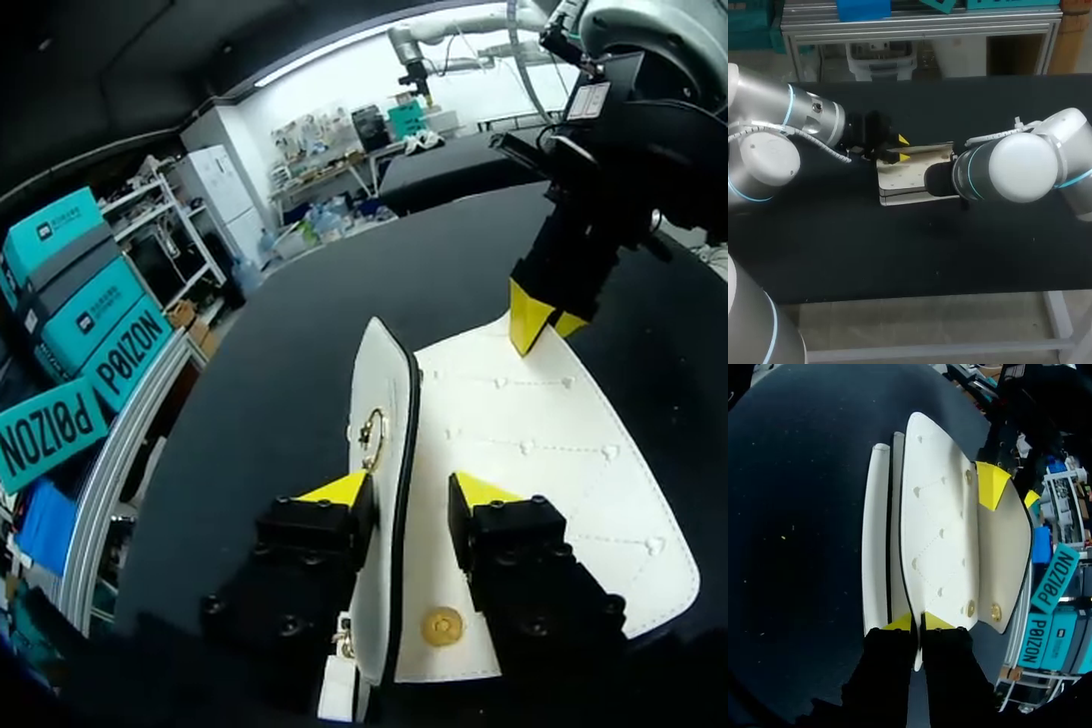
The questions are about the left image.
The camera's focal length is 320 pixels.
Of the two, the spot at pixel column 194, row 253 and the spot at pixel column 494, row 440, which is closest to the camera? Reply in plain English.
The spot at pixel column 494, row 440 is closest.
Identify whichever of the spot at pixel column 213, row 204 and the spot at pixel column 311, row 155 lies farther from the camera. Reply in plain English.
The spot at pixel column 311, row 155 is the farther one.
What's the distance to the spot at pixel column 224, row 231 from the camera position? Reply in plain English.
Estimated at 3.56 m.
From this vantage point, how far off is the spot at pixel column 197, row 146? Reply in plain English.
The depth is 3.65 m.
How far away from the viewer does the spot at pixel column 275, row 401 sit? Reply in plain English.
I'd say 0.34 m.
